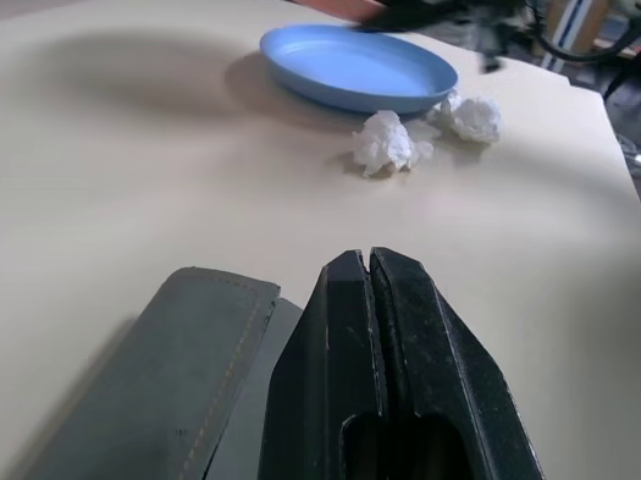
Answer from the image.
From where the camera sits, does the spot at pixel (497, 274) lie nearer than the light blue plate located at (359, 66)? Yes.
Of the spot at pixel (181, 297) and the spot at pixel (227, 253), is the latter farther from the camera? Yes.
Report the depth value at the spot at pixel (613, 165). Tell me briefly. The depth of the spot at pixel (613, 165) is 415 mm.
Who is nearer to the camera, the spot at pixel (418, 17) or the spot at pixel (341, 47)? Use a full sentence. Of the spot at pixel (418, 17) and the spot at pixel (341, 47), the one in front from the camera's view is the spot at pixel (418, 17).
What is the distance between the camera and the spot at pixel (484, 14)? Use a full sentence. Judging by eye, the spot at pixel (484, 14) is 309 mm from the camera.
